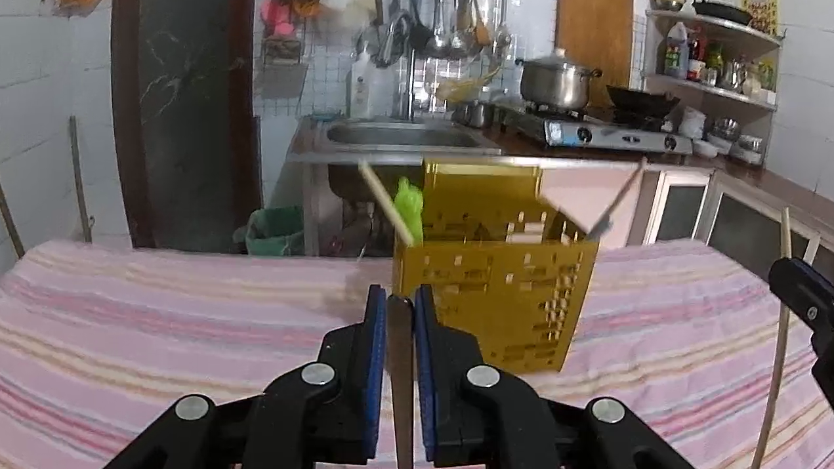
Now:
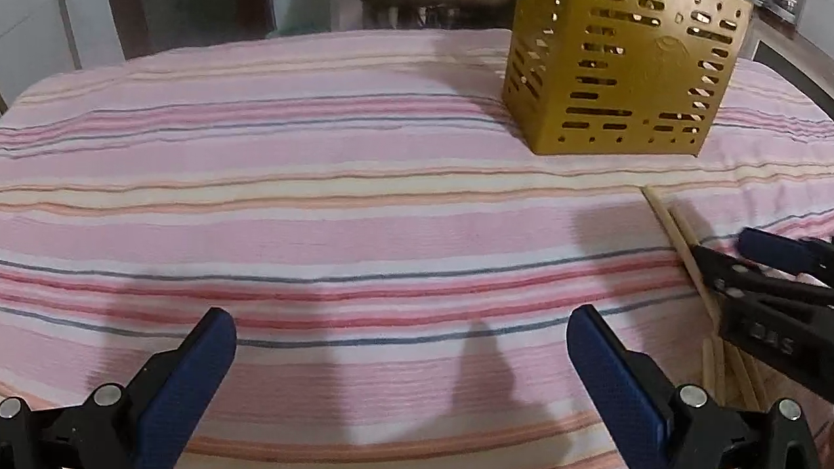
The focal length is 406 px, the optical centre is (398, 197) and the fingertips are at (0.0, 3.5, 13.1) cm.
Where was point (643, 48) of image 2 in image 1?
[475, 307]
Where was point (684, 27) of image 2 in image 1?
[516, 283]
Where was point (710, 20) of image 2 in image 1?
[545, 271]
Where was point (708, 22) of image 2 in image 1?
[543, 273]
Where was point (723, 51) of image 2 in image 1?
[565, 289]
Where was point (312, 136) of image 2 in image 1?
[237, 357]
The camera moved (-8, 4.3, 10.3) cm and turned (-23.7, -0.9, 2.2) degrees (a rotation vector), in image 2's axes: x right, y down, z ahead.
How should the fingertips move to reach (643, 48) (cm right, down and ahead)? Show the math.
Same point in image 1: (475, 307)
Lens distortion: too large to triangulate
Estimated depth ≈ 19.3 cm
Right of the camera ≈ 14.3 cm
Down from the camera ≈ -8.7 cm
From the fingertips = (right, down, depth) - fingertips = (14.3, -8.7, 19.3) - (0.0, 3.5, 13.1) = (14.3, -12.2, 6.2) cm
Is that point where the fingertips would close? no
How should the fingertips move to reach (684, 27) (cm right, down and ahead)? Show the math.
Same point in image 1: (516, 283)
Lens distortion: too large to triangulate
Estimated depth ≈ 18.2 cm
Right of the camera ≈ 17.1 cm
Down from the camera ≈ -10.2 cm
From the fingertips = (right, down, depth) - fingertips = (17.1, -10.2, 18.2) - (0.0, 3.5, 13.1) = (17.1, -13.7, 5.1) cm
Is that point where the fingertips would close? no
